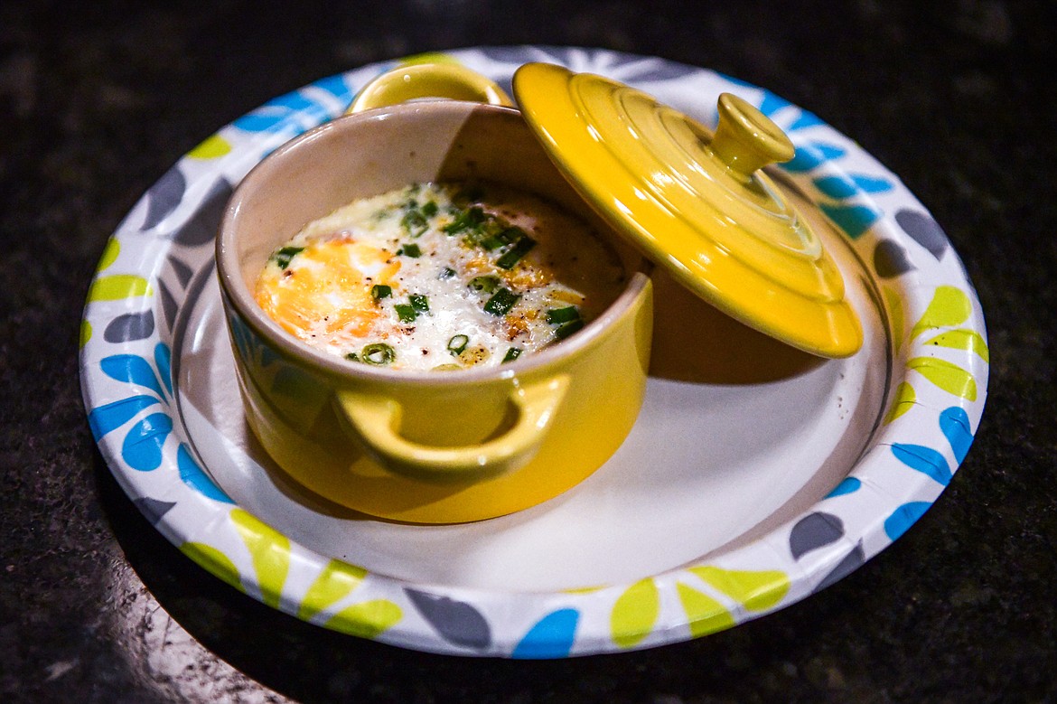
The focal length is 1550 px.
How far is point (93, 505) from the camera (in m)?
0.453
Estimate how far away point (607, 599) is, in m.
0.387
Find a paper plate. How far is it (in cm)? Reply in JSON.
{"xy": [613, 541], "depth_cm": 42.4}
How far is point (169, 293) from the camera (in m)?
0.471
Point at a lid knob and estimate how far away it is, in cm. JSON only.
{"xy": [747, 137], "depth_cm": 41.2}
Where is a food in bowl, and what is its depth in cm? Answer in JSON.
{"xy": [442, 277], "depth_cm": 45.1}
